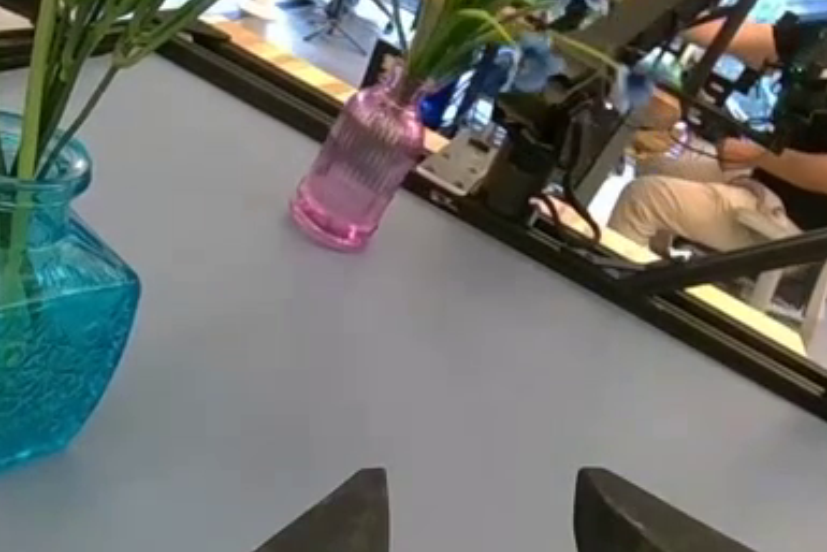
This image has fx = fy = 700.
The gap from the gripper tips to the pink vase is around 38.4 centimeters.
